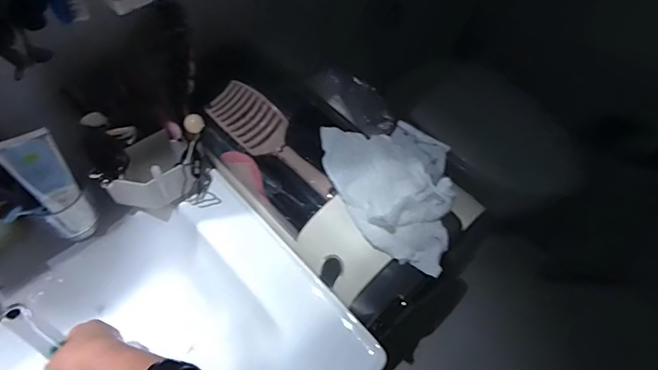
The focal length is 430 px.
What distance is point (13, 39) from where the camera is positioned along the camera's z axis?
37.3 centimetres

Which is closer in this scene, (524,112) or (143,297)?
(143,297)

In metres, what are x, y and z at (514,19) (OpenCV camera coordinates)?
(0.539, -0.484, 1.342)

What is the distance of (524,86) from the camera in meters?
1.377

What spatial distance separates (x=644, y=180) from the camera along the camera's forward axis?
1.228 m

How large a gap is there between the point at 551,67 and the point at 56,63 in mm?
1317

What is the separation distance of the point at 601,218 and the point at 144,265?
48.12 inches

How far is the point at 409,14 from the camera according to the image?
1.033m

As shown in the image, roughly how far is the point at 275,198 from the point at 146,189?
0.587ft

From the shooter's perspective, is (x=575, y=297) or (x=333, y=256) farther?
(x=575, y=297)

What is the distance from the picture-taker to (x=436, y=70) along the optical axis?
1413mm

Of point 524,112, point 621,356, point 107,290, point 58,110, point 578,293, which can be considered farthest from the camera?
point 524,112

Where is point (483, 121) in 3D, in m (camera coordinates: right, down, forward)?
(0.486, -0.201, 1.438)

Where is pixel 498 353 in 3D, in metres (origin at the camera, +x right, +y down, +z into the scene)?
(0.496, 0.501, 1.312)

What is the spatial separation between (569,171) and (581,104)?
19.4 centimetres

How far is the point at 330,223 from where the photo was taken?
518mm

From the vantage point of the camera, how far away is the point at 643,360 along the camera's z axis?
108.4 cm

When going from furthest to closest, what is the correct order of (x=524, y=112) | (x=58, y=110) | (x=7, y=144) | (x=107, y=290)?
(x=524, y=112), (x=107, y=290), (x=58, y=110), (x=7, y=144)

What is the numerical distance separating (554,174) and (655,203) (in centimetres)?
24.9

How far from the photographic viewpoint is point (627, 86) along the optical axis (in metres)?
1.265

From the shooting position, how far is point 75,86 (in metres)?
0.483

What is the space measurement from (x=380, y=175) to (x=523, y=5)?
3.429 feet
